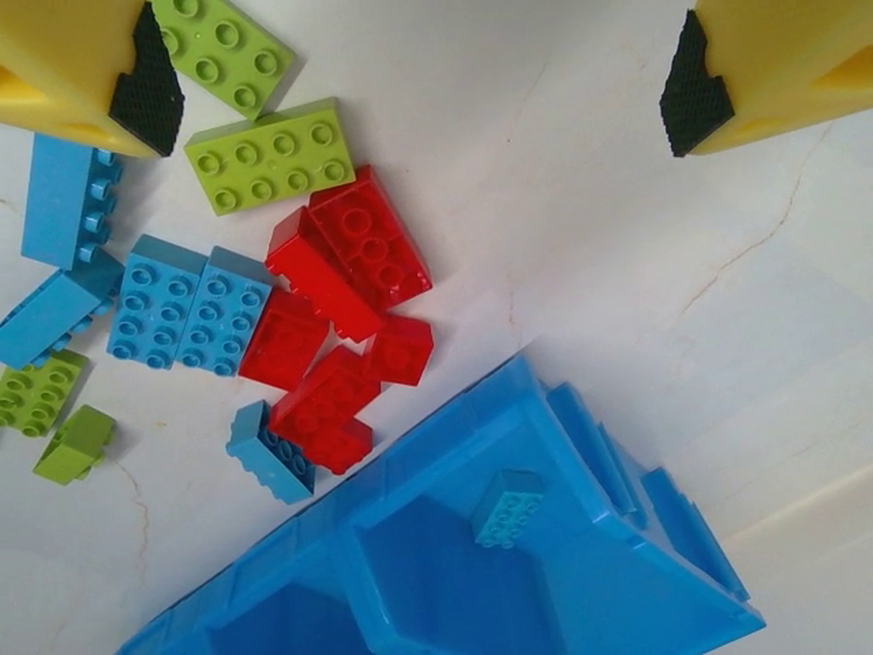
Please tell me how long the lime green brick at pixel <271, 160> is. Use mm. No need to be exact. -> 64
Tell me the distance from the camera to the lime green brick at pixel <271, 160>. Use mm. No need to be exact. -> 222
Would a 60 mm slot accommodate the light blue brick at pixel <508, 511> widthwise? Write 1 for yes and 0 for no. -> 1
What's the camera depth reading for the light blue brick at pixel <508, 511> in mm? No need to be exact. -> 387
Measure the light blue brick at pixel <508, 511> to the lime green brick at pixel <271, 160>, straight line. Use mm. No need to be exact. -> 287
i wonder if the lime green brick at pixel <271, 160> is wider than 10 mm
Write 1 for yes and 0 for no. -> 1
